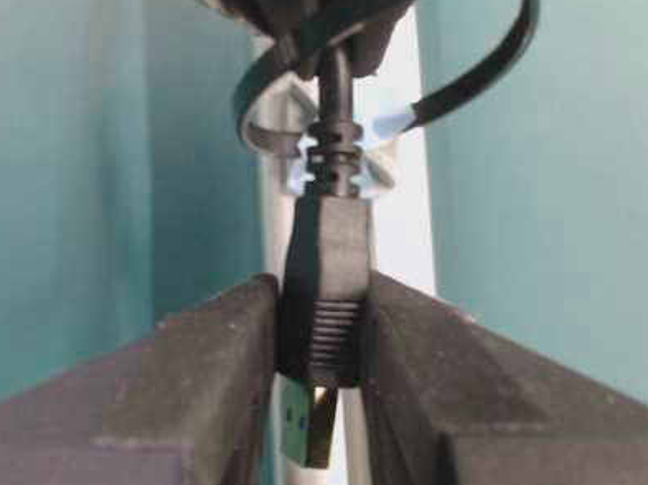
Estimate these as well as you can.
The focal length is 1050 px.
What's the length of the vector from the point at (155, 104) to the point at (460, 446) (metres)? -> 0.149 meters
What's the range from the camera to the point at (56, 50) (metres)? -> 0.214 meters
Can you tell if the point at (568, 230) is more than 0.09 meters away from the camera? -> Yes
